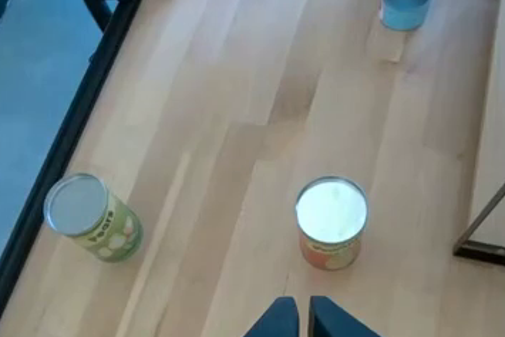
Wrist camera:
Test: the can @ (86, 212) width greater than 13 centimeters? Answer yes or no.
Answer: No.
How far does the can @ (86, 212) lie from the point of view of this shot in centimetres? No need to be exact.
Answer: Approximately 46 centimeters.
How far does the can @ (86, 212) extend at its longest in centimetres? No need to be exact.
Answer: Estimated 11 centimeters.
